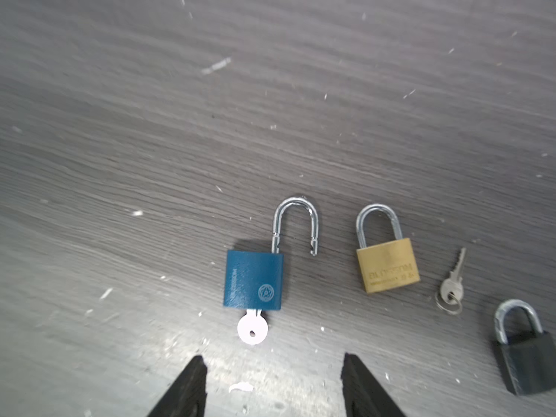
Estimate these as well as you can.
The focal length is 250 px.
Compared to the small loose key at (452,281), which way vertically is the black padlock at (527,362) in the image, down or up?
down
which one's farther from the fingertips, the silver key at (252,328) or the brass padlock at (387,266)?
the brass padlock
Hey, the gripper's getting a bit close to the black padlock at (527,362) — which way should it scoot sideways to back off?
left
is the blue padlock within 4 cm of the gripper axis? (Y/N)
Y
